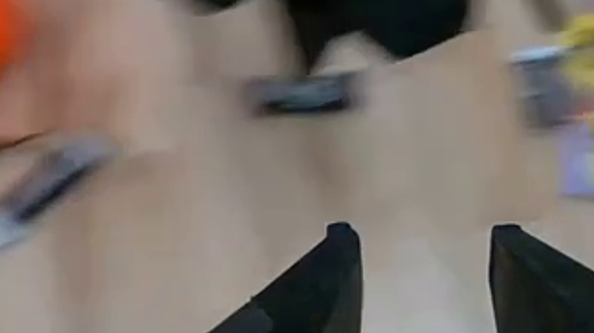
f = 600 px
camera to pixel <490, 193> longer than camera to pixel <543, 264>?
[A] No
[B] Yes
B

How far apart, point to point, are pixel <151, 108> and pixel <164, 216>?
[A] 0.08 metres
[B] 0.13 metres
A

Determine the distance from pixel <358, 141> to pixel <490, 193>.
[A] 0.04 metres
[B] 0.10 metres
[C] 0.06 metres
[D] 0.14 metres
B

